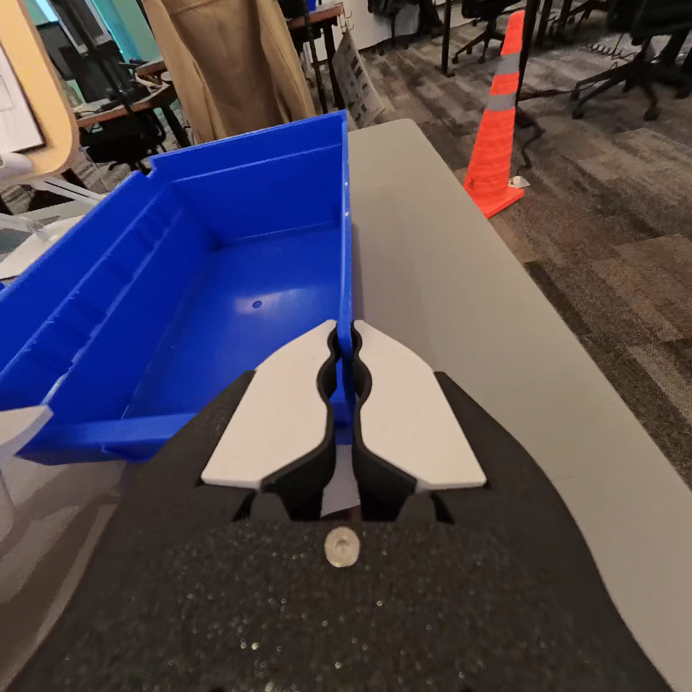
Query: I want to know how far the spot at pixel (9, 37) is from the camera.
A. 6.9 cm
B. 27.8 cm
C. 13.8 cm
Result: B
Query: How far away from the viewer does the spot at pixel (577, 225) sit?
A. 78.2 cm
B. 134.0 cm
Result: B
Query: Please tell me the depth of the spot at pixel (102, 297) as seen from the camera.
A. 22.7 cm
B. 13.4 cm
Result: A
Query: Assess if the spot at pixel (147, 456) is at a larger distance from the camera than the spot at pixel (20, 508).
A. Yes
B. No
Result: B
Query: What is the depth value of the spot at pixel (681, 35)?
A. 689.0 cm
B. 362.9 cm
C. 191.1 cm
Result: C
